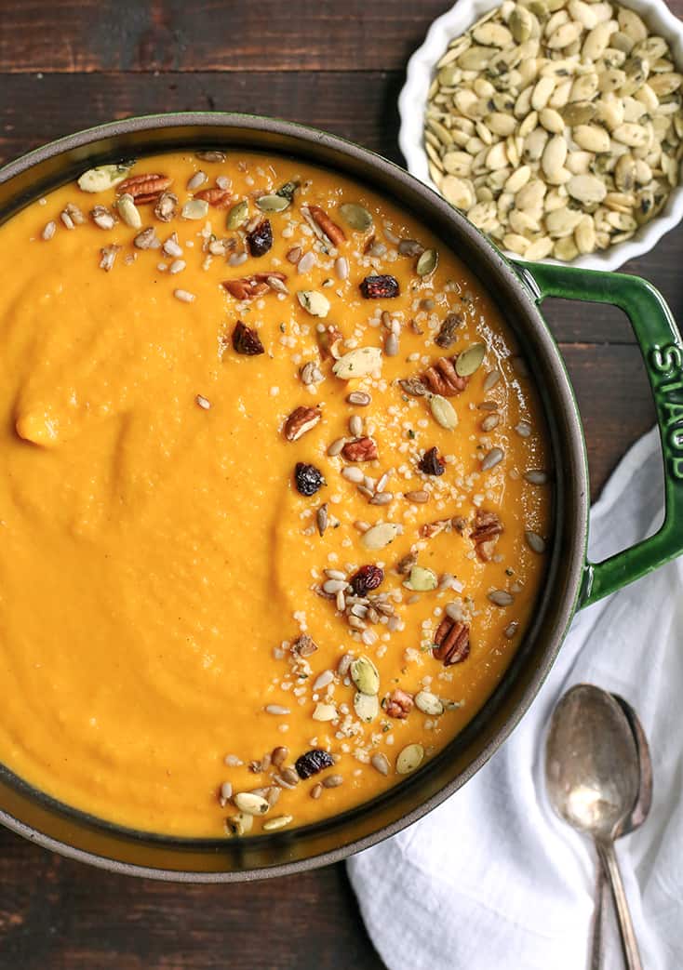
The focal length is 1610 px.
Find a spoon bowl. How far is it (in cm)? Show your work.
Pixel: (592, 762)
Opposite edges: (584, 684), (597, 835)
Apparent size = √((597 - 584)² + (835 - 684)²) = 152 px
Actual size ≈ 6.4 cm
Depth = focal length × actual size / apparent size = 1610 × 6.4 / 152 = 67.8 cm
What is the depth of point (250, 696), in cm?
59.6
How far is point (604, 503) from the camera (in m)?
0.682
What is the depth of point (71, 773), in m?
0.608
